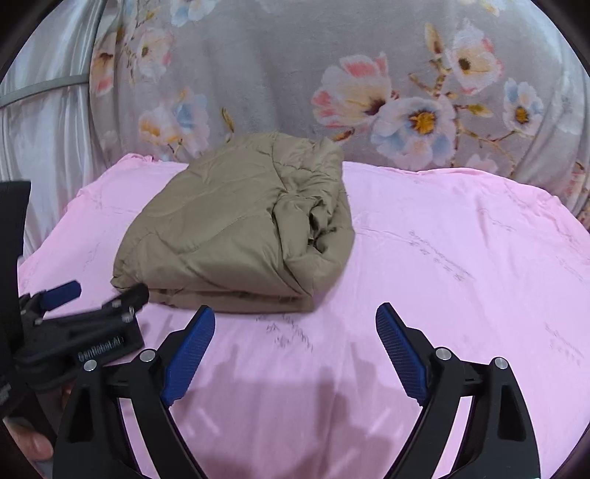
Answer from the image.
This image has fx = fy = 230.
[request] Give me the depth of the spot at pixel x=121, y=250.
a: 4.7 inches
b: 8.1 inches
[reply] b
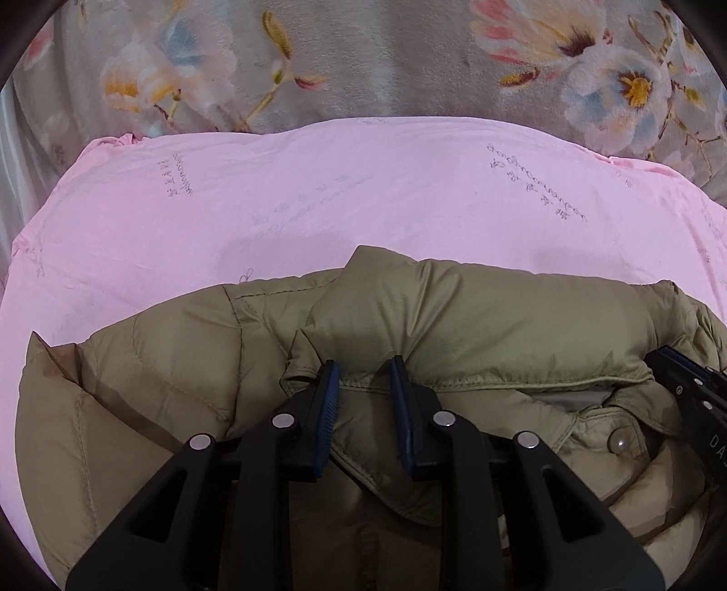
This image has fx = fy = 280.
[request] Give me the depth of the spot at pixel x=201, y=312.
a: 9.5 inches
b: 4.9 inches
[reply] b
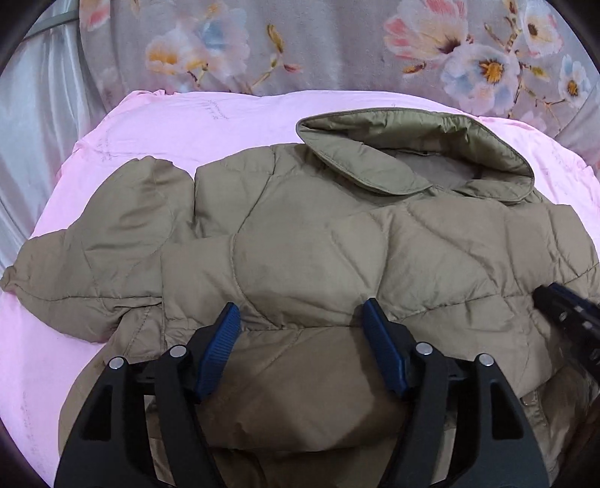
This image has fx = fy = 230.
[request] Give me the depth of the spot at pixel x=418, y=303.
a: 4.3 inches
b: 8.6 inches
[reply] a
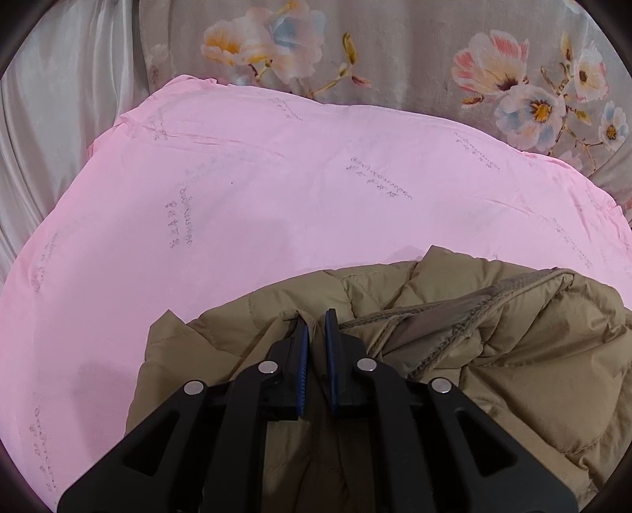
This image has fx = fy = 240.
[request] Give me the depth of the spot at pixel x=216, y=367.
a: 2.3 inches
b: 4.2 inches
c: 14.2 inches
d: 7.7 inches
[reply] b
